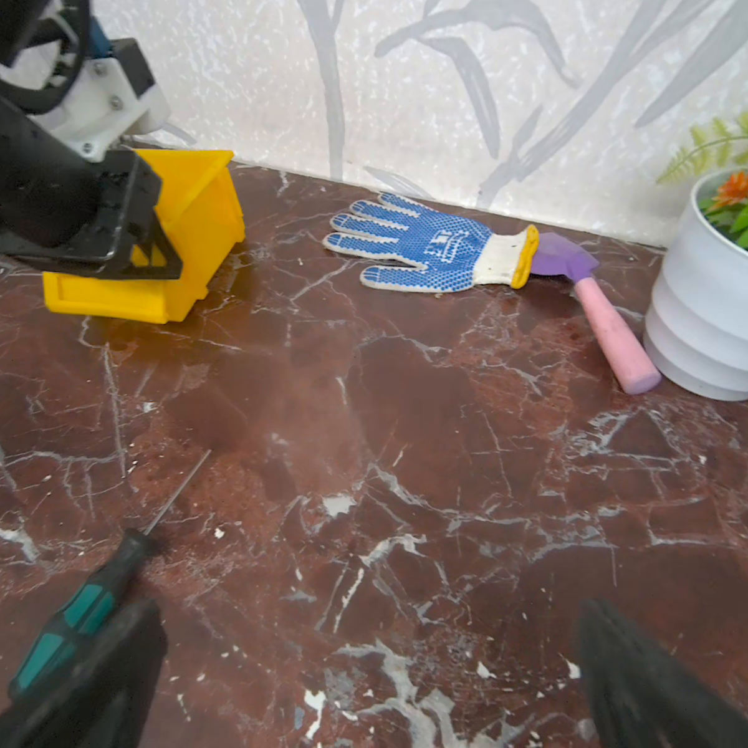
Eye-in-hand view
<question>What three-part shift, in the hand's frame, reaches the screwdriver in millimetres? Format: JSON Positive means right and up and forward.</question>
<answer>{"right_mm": -155, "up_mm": -119, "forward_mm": 82}</answer>
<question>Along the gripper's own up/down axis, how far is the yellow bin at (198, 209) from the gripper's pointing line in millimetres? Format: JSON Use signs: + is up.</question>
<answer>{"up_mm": 43}</answer>
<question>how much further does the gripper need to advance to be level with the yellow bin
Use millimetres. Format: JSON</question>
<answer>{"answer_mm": 357}</answer>
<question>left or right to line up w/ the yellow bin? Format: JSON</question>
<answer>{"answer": "left"}</answer>
